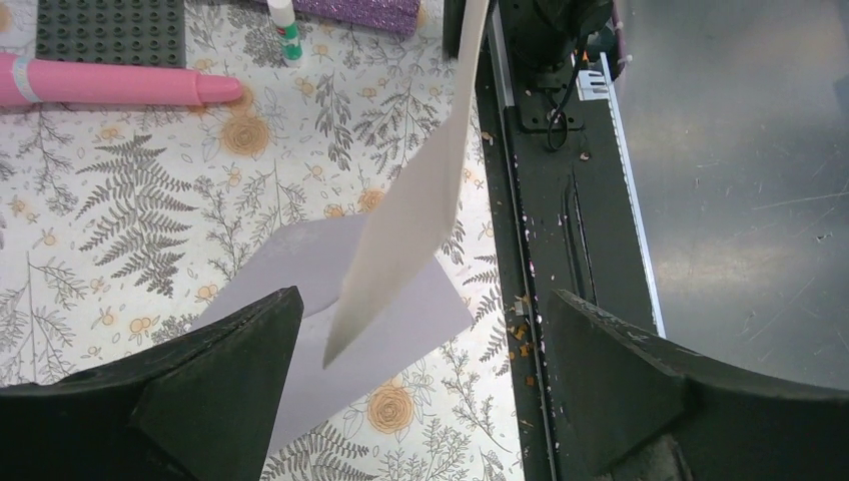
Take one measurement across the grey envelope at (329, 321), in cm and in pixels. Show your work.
Physical size ≈ 16.5 cm
Edges: (274, 235), (373, 388)
Apparent size = √((373 - 274)² + (388 - 235)²) = 182 px
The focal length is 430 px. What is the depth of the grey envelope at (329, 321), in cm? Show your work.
Distance = focal length × physical size / apparent size = 430 × 16.5 / 182 = 39.0 cm
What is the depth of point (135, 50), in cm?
40.9
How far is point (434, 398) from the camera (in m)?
0.383
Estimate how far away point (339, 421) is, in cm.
36.9
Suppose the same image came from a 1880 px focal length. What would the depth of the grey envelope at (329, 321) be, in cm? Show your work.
Distance = focal length × physical size / apparent size = 1880 × 16.5 / 182 = 170.4 cm
